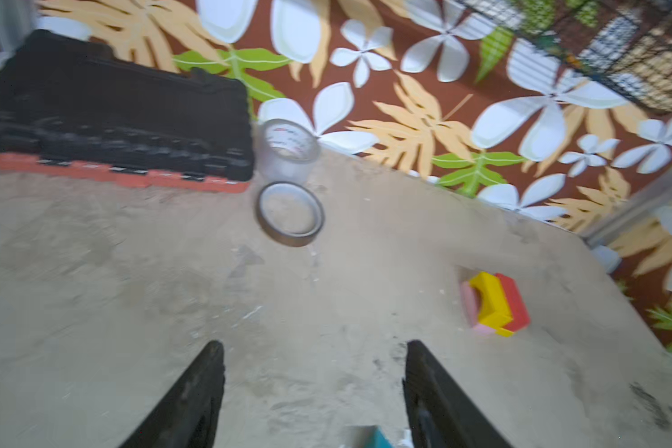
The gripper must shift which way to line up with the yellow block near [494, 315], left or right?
right

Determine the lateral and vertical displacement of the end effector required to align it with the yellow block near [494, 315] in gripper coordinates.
right: 22.6 cm; down: 21.3 cm

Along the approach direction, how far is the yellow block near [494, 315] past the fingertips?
~20.4 cm

